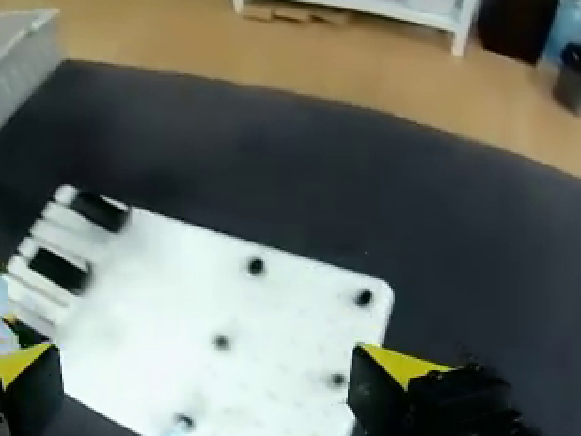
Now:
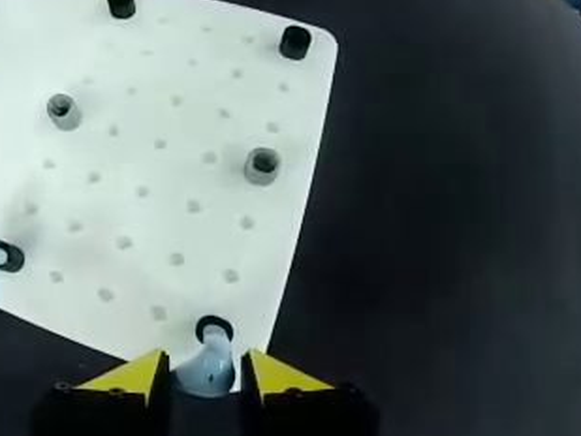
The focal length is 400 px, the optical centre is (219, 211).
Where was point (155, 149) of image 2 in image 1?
[279, 371]
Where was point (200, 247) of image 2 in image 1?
[300, 425]
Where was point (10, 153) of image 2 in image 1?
[186, 363]
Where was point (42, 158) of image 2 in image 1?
[209, 370]
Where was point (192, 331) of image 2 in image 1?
out of view
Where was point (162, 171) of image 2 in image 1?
[282, 383]
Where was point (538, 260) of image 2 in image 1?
[522, 423]
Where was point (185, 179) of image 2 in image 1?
[295, 388]
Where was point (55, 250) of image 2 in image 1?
[216, 424]
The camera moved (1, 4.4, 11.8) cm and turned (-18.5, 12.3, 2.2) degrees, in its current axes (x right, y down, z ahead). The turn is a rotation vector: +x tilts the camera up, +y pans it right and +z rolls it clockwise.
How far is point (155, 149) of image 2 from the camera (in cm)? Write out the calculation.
Match in image 1: (279, 371)
Lens distortion: too large to triangulate
Estimated depth ≈ 15.1 cm
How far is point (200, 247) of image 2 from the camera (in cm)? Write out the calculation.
Match in image 1: (300, 425)
Lens distortion: too large to triangulate
Estimated depth ≈ 14.3 cm
